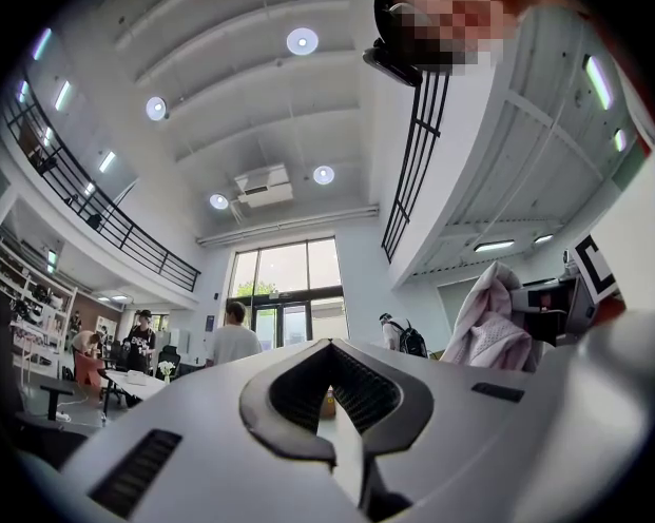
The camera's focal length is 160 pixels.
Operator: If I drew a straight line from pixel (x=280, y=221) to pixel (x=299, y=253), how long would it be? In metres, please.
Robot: 1.2 metres
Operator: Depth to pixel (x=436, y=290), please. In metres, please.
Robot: 3.7 metres
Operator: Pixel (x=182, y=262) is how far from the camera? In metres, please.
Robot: 4.0 metres
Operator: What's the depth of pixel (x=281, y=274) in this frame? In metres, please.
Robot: 4.6 metres
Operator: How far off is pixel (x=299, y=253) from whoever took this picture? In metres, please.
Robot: 4.9 metres
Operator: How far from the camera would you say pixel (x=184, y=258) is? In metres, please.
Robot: 4.1 metres
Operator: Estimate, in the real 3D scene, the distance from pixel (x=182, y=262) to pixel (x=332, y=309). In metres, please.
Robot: 4.8 metres
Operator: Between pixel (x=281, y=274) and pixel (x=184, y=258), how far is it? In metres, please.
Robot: 3.3 metres
